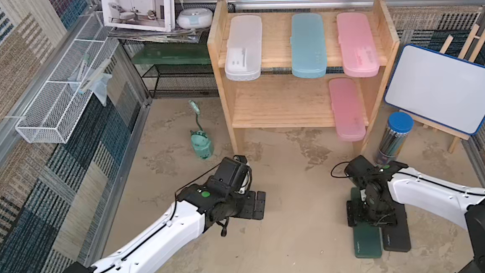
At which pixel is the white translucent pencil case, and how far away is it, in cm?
(244, 47), 70.2 cm
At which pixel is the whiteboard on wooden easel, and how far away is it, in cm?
(418, 78), 95.2 cm
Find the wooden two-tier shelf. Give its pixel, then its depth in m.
(291, 70), 0.665 m
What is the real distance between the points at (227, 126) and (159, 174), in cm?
32.9
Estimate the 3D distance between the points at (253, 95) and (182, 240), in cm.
49.2
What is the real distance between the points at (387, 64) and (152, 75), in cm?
87.2
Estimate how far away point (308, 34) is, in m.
0.736
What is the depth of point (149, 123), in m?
1.157
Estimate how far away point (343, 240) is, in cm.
88.2
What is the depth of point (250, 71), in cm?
65.8
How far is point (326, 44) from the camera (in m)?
0.732
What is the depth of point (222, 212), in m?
0.615
